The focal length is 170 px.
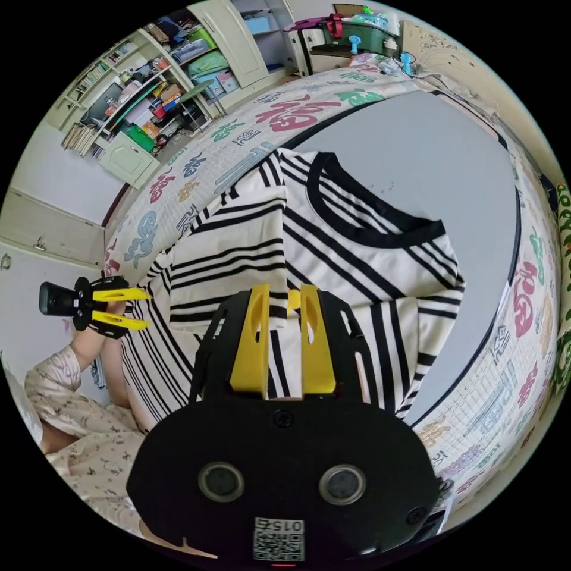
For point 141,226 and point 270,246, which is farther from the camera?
point 141,226

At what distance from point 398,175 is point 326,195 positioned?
0.608 feet

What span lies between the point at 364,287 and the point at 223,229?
32.0 cm

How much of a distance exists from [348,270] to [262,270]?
0.158 m

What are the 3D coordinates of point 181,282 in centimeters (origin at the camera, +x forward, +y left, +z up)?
(37.1, 26.2, 1.9)

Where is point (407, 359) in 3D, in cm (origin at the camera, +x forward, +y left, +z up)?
(21.7, -19.9, -11.4)

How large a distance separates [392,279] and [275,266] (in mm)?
211

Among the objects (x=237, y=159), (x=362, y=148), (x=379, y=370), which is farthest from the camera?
(x=237, y=159)

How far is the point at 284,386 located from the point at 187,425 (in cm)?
27.1

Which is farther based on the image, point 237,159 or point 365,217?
point 237,159

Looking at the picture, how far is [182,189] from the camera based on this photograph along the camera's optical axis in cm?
45.8

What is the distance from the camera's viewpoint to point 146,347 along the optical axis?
0.390 m

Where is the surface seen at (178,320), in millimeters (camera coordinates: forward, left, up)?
(360, 267, -76)

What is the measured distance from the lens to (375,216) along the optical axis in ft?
0.885

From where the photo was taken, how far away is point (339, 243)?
0.284 meters

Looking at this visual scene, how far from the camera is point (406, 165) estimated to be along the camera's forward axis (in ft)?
0.882

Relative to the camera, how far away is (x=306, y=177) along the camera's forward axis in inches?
12.58

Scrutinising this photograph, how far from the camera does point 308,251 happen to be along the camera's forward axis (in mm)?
298

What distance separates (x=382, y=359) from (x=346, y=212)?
10.69 inches

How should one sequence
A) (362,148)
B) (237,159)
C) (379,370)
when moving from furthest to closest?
(237,159), (362,148), (379,370)

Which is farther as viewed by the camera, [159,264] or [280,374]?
[159,264]

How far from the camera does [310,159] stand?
0.317 m

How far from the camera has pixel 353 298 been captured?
0.268m
